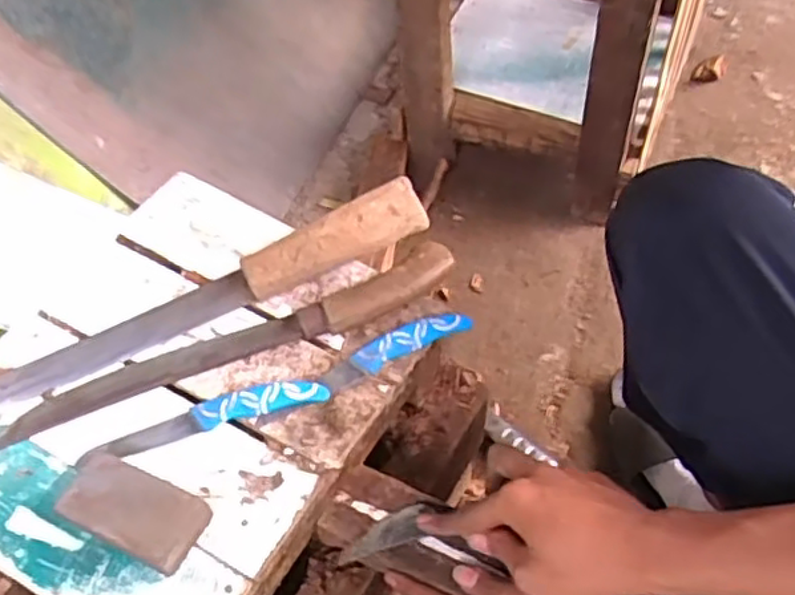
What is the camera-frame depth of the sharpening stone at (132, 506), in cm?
51.0
